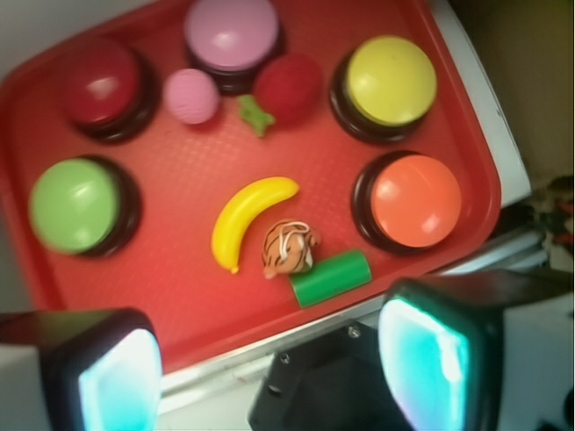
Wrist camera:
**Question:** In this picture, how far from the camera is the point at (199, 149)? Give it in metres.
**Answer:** 0.250 m

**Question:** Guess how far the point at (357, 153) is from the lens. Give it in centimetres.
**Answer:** 25.4 cm

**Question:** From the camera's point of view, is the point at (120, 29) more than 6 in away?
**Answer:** yep

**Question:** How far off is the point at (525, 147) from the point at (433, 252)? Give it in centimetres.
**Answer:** 13.8 cm

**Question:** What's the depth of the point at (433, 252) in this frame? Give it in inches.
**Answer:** 9.6 in

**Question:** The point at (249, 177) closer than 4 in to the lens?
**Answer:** nope

